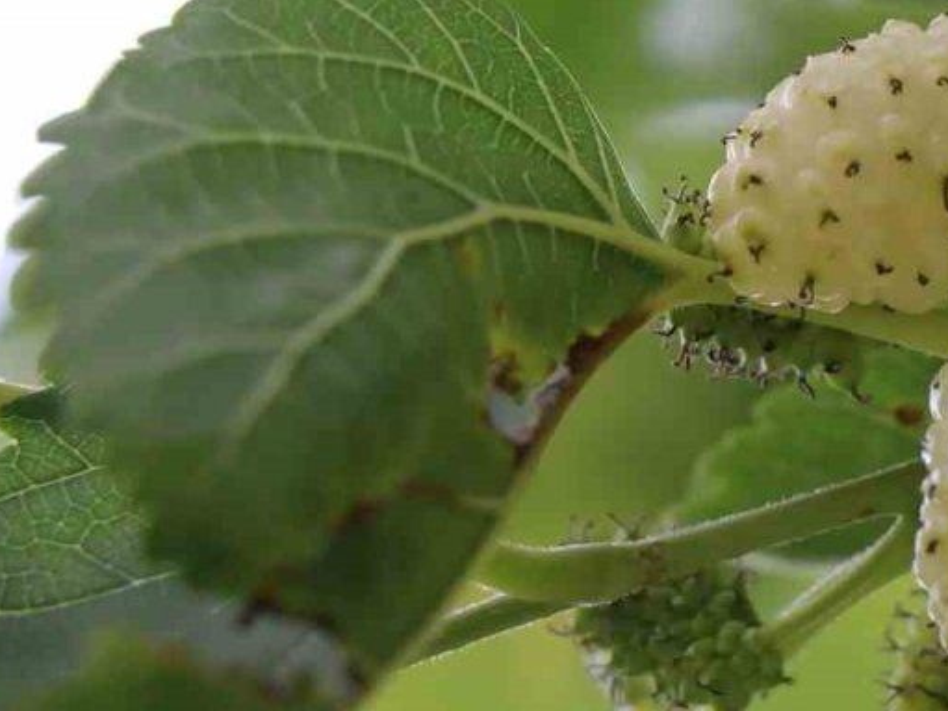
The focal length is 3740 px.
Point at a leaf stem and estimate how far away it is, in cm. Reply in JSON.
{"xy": [692, 541], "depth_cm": 19.4}
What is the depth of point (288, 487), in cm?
15.9
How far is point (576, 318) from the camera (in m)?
0.184
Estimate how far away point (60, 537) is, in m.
0.191
